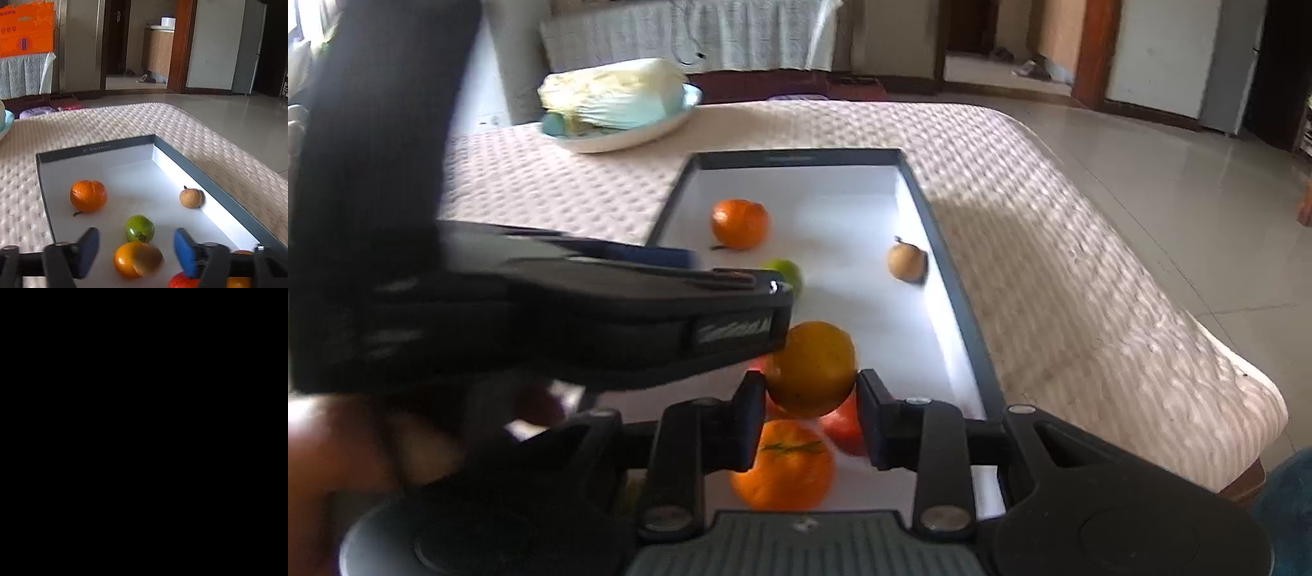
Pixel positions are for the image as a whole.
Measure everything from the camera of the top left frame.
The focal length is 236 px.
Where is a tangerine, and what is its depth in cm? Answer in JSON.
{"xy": [88, 195], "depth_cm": 23.6}
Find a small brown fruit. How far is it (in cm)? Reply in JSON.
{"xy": [190, 198], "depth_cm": 26.0}
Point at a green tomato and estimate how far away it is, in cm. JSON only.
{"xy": [140, 229], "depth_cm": 20.7}
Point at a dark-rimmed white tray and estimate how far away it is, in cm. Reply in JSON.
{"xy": [94, 147], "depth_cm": 30.7}
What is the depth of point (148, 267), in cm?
17.3
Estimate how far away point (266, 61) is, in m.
3.074
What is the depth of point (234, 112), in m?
2.346
